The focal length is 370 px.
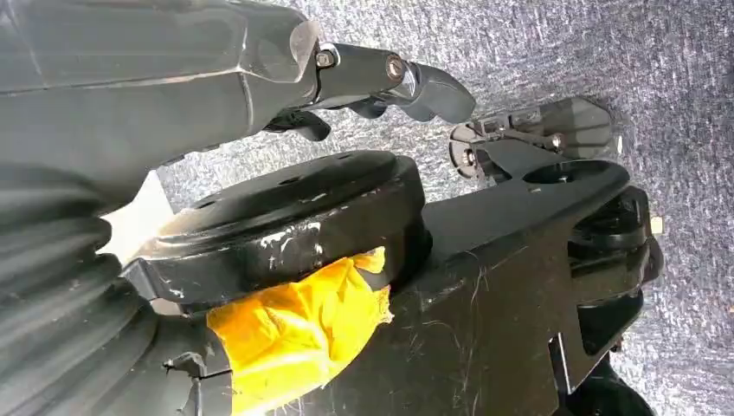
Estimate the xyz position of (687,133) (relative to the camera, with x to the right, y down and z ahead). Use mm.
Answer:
(386, -101, 457)

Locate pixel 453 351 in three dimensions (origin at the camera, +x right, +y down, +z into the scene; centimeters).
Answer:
(2.7, 4.8, 13.1)

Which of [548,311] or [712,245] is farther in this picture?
[712,245]

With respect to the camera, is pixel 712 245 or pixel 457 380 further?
pixel 712 245

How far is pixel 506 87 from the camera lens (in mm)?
539

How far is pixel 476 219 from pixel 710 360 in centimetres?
62.8

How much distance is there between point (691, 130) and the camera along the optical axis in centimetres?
45.4

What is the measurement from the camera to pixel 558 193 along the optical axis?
182mm

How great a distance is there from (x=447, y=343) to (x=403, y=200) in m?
0.052

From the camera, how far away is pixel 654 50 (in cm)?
44.3

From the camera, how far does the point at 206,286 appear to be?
10.8 cm

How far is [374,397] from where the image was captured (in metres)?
0.117

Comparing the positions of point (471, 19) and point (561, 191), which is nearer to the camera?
point (561, 191)

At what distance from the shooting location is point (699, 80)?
0.434 metres

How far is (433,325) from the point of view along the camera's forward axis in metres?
0.125

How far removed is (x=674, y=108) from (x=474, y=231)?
464 millimetres

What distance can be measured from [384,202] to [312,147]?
66.2cm

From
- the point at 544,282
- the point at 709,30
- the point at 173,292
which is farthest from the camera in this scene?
the point at 709,30

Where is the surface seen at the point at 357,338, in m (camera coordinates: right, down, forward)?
(-0.005, 0.034, 0.101)

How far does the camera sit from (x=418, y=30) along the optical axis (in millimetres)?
571

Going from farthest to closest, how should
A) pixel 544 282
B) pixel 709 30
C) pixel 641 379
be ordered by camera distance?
1. pixel 641 379
2. pixel 709 30
3. pixel 544 282

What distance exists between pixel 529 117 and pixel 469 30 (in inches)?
5.97
